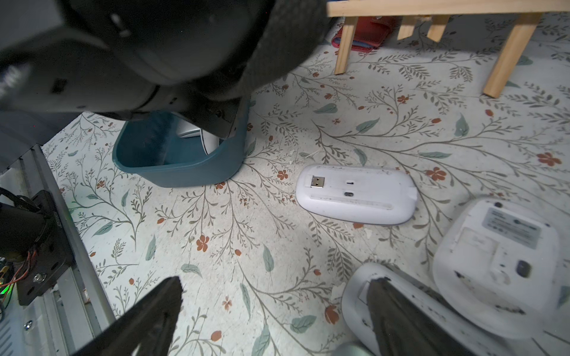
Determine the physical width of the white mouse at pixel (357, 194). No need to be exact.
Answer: 5 centimeters.
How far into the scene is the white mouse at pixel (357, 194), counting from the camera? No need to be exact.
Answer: 19 centimeters.
